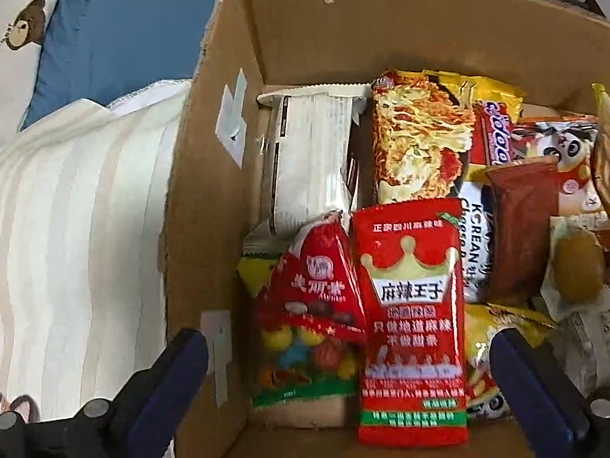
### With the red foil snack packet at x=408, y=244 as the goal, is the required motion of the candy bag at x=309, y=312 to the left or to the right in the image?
right

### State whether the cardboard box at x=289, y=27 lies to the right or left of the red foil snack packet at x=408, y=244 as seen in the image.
left

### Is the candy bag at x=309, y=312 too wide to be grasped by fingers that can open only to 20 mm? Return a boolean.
True

